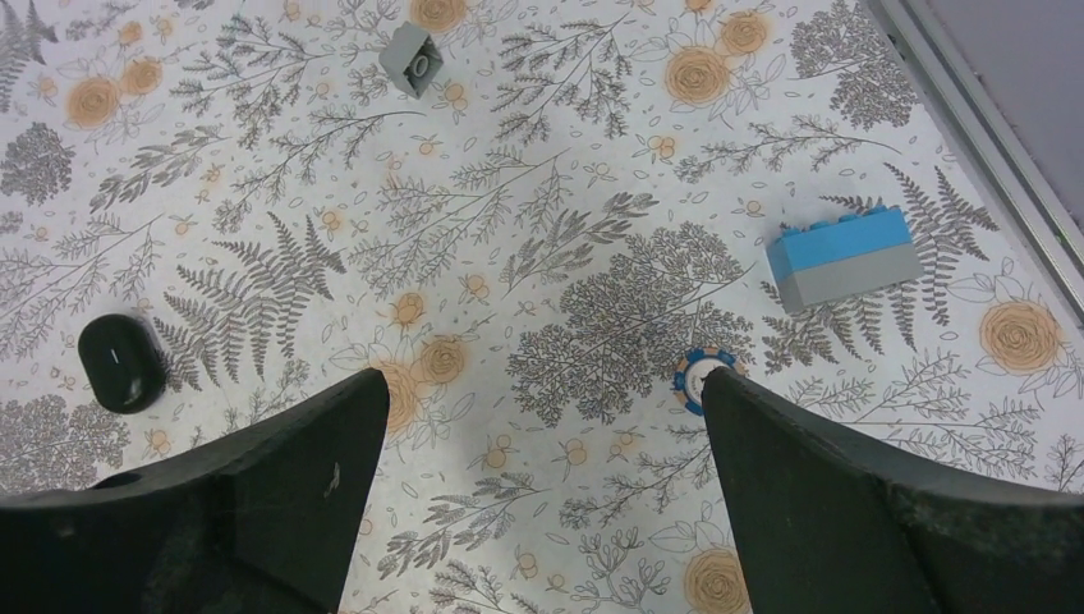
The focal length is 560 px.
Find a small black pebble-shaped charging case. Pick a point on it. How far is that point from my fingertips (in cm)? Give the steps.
Where the fingertips would meet: pixel (544, 381), depth ~ 14.9 cm
Small black pebble-shaped charging case: pixel (125, 371), depth ~ 33.8 cm
Ahead = object depth - fingertip depth = 33.8 - 14.9 = 18.9 cm
Right of the fingertips ~ -25.9 cm
Down from the fingertips ~ 1.8 cm
Straight-line distance = sqrt(ahead**2 + right**2 + down**2) = sqrt(18.9**2 + (-25.9)**2 + 1.8**2) = 32.1 cm
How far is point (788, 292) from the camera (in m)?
0.309
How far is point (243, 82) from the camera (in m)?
0.386
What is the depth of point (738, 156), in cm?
33.9
